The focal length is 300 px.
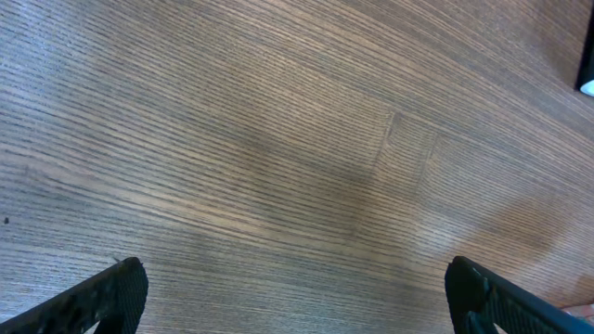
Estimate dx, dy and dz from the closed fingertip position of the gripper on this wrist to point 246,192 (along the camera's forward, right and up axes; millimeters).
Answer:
(65, -26, 20)

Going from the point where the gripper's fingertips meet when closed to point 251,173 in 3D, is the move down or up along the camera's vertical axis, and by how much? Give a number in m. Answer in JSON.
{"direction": "up", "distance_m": 0.030}

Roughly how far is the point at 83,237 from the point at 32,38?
8.8 centimetres

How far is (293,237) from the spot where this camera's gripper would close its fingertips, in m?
0.076

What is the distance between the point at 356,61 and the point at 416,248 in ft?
0.416

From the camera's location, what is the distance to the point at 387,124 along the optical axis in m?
0.185

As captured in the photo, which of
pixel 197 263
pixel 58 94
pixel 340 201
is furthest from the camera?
pixel 340 201

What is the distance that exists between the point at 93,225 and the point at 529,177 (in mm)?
292

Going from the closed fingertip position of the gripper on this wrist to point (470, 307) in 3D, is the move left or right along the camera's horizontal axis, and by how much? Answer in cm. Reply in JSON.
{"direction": "right", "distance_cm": 4.9}

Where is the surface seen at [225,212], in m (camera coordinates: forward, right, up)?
(0.158, -0.038, -0.024)

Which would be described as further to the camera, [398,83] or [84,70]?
[398,83]

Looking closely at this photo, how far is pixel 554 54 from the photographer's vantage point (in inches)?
9.03

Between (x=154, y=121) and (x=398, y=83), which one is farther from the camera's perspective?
(x=398, y=83)

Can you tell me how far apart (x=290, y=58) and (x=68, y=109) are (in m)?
0.107

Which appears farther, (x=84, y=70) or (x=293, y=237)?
(x=293, y=237)

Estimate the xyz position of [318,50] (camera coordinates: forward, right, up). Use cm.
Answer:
(16.7, 1.2, 6.5)

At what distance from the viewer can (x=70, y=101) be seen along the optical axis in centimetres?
13.1

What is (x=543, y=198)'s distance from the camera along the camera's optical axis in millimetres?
239

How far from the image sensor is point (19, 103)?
0.126m

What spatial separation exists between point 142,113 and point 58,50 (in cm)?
4.1

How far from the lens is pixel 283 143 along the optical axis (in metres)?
0.165

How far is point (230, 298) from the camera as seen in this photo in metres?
0.162

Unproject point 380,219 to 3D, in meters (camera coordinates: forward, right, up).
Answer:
(0.190, 0.053, -0.033)

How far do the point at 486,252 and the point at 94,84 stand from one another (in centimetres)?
26.9

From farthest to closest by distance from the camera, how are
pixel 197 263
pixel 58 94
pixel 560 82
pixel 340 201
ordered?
pixel 560 82 → pixel 340 201 → pixel 197 263 → pixel 58 94

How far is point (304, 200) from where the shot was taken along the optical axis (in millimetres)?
172

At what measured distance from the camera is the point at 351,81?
17.5 centimetres
